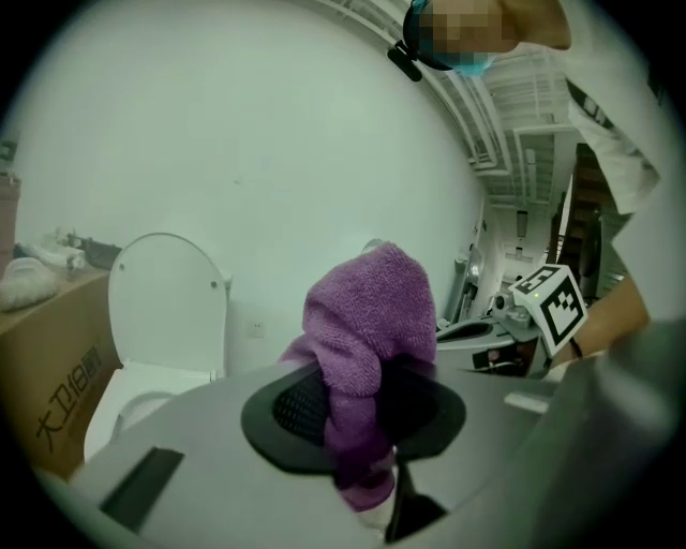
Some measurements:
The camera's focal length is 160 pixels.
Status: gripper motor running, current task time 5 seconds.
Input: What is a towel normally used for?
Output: A towel is normally used for drying or wiping things.
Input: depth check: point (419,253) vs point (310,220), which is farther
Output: Point (419,253).
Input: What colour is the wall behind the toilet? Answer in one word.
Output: White
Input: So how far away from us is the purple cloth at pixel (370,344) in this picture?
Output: ~8.8 cm.
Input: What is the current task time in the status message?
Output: The current task time is 5 seconds.
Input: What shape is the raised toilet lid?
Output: The raised toilet lid is a rounded oval shape.
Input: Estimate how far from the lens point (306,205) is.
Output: ~68.3 cm.
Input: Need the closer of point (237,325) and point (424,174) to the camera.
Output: Point (237,325).
